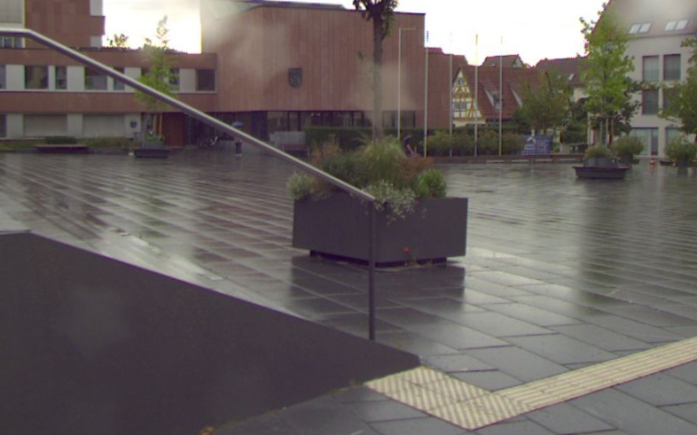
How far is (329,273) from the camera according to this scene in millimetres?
9119

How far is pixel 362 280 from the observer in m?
8.89

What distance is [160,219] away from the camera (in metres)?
14.3

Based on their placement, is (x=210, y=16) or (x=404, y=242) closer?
(x=404, y=242)

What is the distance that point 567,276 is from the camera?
9.81m

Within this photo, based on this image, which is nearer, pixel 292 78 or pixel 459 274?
pixel 459 274

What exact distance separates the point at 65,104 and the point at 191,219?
48.4 m

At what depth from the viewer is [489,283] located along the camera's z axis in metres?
8.89

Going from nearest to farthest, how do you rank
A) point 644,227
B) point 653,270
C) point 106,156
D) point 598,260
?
point 653,270, point 598,260, point 644,227, point 106,156

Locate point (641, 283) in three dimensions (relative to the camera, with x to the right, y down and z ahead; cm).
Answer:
(304, 64, 944)

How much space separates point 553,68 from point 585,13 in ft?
89.3

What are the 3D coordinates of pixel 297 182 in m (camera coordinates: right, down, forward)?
(-0.62, -0.41, 10.54)

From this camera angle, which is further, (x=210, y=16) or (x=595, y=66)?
(x=210, y=16)

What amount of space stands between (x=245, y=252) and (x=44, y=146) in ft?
139

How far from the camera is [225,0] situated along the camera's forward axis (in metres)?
67.6

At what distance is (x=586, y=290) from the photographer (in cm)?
874

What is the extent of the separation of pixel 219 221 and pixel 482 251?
486cm

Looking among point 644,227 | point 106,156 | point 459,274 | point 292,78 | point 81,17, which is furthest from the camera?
point 81,17

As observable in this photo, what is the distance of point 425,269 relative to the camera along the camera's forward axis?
9908 mm

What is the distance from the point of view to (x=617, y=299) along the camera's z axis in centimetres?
831

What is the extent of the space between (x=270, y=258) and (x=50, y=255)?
614cm

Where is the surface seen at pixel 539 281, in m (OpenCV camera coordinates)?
(1.95, 0.62, 9.24)

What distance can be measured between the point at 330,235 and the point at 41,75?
58.4 meters
